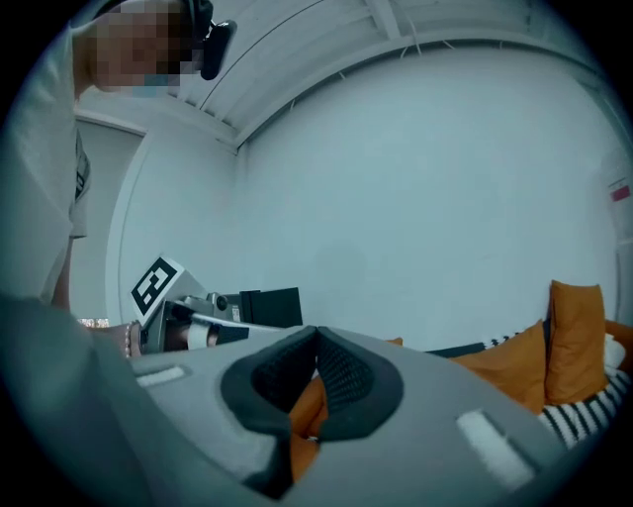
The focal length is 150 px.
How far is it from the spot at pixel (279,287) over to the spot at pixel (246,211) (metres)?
roughly 0.809 metres
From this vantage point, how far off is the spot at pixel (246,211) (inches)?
roughly 51.9 inches
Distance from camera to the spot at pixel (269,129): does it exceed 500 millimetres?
yep
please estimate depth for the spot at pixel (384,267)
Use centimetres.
roughly 69.6 centimetres
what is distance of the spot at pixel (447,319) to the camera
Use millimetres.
roughly 514 millimetres
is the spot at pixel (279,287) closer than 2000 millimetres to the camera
yep
